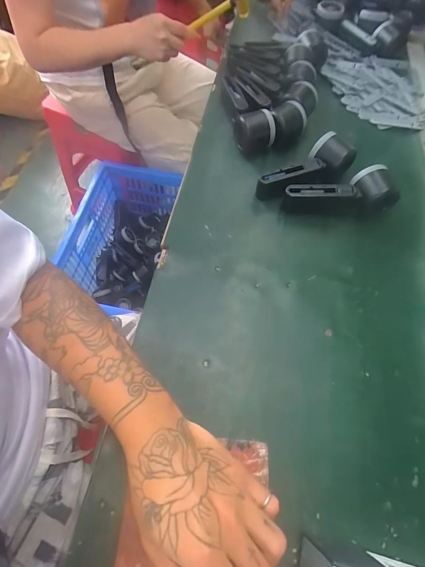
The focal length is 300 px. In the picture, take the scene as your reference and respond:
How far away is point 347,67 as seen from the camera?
63.5 centimetres

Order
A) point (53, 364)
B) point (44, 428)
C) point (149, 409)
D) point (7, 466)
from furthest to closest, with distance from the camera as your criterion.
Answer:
point (44, 428) > point (7, 466) > point (53, 364) > point (149, 409)

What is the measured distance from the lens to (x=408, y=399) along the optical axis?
0.359 m

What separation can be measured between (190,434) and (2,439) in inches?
10.36

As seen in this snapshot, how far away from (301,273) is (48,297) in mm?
316

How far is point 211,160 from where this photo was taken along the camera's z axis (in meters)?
0.514

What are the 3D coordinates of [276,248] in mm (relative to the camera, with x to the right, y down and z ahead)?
(90, -49, 428)

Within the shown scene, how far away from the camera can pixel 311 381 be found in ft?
1.183

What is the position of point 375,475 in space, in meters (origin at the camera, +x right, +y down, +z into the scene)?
(0.176, 0.207, 0.326)

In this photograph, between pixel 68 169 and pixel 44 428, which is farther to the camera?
pixel 68 169

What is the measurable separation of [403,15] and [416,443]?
872 mm

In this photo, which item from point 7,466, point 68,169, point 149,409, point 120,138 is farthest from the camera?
point 68,169

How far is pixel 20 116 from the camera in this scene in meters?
1.444

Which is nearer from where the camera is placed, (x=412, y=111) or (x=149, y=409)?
(x=149, y=409)

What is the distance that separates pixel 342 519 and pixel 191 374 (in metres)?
0.211

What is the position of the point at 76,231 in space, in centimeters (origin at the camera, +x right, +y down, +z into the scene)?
(-39.2, -15.2, 87.2)

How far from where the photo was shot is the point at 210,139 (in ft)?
1.731

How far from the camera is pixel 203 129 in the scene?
53.2 cm

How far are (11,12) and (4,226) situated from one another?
0.579 metres

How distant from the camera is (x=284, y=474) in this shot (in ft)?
1.059

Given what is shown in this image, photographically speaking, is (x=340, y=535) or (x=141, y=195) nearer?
(x=340, y=535)

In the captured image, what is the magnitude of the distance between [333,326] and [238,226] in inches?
7.64

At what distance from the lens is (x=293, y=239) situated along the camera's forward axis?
0.438m
